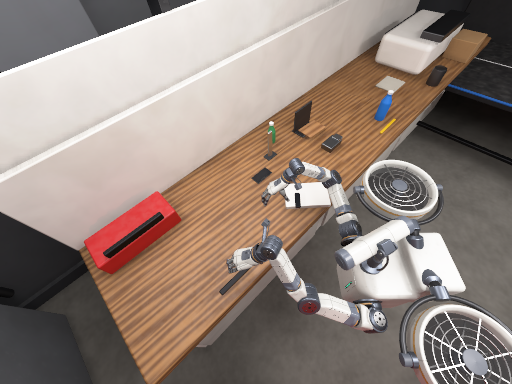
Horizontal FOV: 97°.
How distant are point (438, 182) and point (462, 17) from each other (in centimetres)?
158.7

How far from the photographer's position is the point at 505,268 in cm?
203.2

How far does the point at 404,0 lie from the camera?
8.062ft

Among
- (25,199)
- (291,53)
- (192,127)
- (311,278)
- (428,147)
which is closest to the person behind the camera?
(25,199)

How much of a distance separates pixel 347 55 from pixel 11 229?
320.2 centimetres

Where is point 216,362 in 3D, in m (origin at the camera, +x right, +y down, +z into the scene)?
(-0.311, 1.343, 1.788)

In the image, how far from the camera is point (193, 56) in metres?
1.23

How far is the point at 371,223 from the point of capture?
2.36 metres

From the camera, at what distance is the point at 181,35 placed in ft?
3.69

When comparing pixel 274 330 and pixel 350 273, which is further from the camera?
pixel 274 330

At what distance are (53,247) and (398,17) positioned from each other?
13.811 feet

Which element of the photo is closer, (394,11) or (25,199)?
(25,199)

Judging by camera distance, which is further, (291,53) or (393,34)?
(393,34)

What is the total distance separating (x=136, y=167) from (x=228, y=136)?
691mm

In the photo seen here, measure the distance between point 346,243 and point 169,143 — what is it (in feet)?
3.74

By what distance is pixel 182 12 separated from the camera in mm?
1070

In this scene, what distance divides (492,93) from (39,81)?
349.3 centimetres

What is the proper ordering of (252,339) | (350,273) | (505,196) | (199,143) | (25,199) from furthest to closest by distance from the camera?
(505,196), (252,339), (199,143), (25,199), (350,273)

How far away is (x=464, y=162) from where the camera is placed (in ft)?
8.95

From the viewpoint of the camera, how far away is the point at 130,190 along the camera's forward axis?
1385mm

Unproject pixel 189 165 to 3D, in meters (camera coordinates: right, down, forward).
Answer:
(-0.473, -0.188, 1.613)

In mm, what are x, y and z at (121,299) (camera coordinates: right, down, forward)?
(-711, 568, 1200)

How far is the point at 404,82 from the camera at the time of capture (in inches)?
82.79
